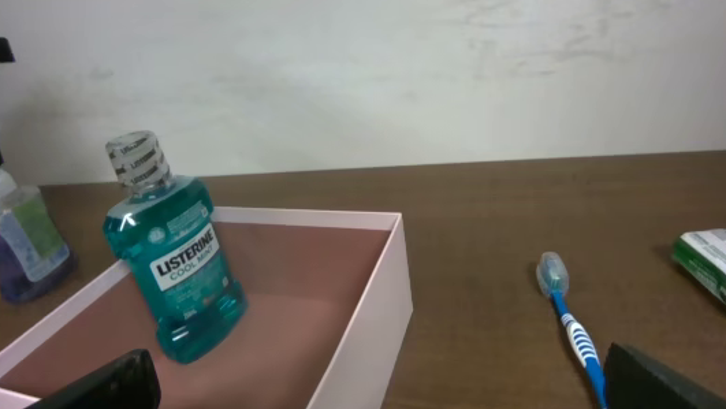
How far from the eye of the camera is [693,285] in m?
0.344

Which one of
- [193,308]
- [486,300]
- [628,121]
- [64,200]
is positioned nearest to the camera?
[193,308]

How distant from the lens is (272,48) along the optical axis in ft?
1.951

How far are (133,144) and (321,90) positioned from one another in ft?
1.176

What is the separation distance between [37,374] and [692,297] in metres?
0.454

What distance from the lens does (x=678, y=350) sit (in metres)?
0.292

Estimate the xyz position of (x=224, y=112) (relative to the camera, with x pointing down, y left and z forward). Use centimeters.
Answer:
(-13.5, 20.3, 65.7)

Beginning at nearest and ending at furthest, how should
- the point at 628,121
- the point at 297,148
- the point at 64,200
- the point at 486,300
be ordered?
1. the point at 486,300
2. the point at 628,121
3. the point at 297,148
4. the point at 64,200

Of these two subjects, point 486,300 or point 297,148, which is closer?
point 486,300

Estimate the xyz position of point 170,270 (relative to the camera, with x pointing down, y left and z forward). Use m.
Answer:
(0.046, 0.135, 0.311)

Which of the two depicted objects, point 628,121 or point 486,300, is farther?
point 628,121

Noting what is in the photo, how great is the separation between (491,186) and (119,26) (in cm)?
55.3

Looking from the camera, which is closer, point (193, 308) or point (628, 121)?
point (193, 308)

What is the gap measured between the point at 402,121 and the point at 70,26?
495 millimetres

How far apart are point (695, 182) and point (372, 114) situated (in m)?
0.391

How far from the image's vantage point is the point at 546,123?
571mm

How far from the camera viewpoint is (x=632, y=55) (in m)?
0.512

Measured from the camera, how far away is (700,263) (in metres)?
0.336

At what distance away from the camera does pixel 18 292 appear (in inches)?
18.18

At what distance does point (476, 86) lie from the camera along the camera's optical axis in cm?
56.7

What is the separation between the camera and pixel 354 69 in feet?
1.923

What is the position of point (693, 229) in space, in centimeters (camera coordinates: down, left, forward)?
(2.3, -31.2, 41.0)

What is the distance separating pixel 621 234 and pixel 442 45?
0.301 m
